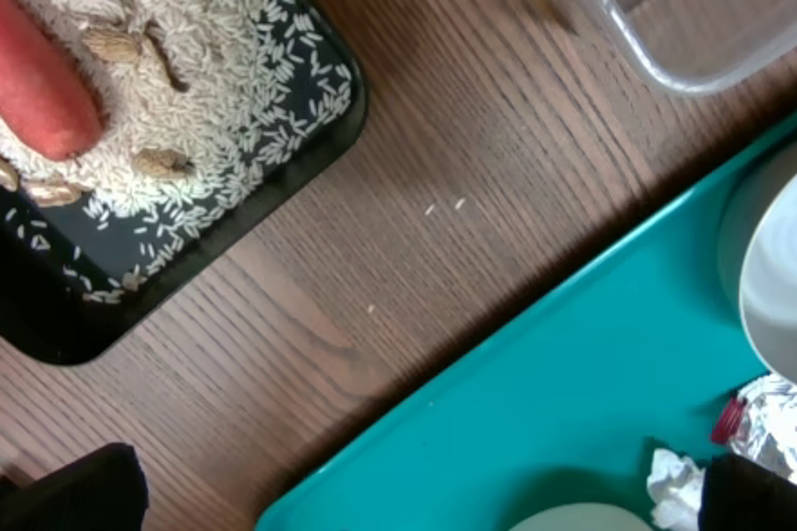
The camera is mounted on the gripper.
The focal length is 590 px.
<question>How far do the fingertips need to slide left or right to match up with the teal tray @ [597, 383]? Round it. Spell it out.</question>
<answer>right: nine centimetres</answer>
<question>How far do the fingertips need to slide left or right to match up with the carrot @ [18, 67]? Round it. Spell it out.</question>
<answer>left: fifteen centimetres</answer>
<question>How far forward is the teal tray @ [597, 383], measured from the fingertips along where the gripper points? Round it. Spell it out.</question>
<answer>seventeen centimetres</answer>
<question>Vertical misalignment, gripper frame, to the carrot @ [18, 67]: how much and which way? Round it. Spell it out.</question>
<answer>up: four centimetres</answer>
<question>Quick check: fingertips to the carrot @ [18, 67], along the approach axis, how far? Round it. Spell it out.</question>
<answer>fifteen centimetres</answer>
